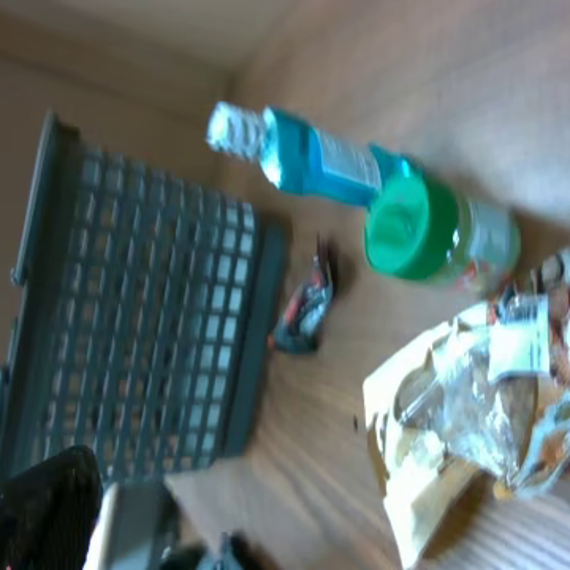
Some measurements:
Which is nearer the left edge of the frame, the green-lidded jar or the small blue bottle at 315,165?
The small blue bottle.

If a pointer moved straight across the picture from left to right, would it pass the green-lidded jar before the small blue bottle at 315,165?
No.

